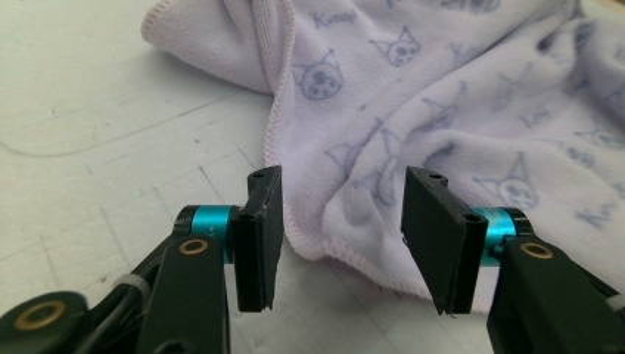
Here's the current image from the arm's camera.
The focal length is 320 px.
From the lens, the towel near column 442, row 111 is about 0.153 meters away.
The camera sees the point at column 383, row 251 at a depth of 0.100 meters.
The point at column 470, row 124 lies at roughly 0.165 meters from the camera.
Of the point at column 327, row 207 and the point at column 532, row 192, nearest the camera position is the point at column 327, row 207.
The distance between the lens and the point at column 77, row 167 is 0.127 meters.
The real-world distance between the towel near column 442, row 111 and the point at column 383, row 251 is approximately 0.086 meters.
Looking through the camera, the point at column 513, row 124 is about 0.175 meters away.
